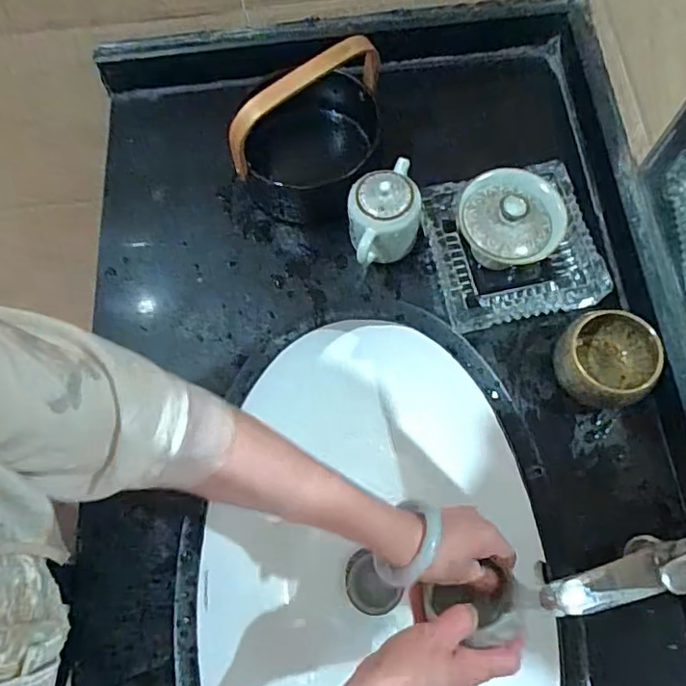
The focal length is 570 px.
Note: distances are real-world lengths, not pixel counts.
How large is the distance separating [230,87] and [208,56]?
4.0cm

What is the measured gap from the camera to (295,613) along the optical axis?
60.7 centimetres

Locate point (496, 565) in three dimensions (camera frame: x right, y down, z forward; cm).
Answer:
(12.8, 18.5, 47.1)

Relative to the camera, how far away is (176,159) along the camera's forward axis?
0.644 m

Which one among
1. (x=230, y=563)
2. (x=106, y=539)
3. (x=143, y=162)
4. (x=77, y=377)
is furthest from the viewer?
(x=143, y=162)

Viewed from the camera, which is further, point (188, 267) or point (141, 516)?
point (188, 267)

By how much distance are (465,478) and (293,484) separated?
0.364 m

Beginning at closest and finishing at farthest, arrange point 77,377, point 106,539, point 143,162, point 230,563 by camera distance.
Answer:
point 77,377, point 106,539, point 230,563, point 143,162

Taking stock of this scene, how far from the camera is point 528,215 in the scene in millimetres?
502

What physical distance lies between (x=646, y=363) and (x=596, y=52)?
33.7 centimetres

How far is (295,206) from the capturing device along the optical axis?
1.965 ft

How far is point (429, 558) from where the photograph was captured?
0.444m

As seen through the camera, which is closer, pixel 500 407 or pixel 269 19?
pixel 500 407

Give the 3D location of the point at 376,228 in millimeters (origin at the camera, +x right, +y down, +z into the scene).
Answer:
(31, -105, 522)

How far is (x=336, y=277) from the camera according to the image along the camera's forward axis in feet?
1.911

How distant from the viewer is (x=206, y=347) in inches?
22.11

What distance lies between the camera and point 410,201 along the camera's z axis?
20.45 inches

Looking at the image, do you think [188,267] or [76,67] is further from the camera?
[76,67]

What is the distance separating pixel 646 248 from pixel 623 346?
0.093m

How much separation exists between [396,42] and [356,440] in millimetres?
459

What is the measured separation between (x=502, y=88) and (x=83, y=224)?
2.192 feet

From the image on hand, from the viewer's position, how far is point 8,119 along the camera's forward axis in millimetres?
689

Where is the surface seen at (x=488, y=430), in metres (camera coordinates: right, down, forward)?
(0.179, 0.107, 0.694)
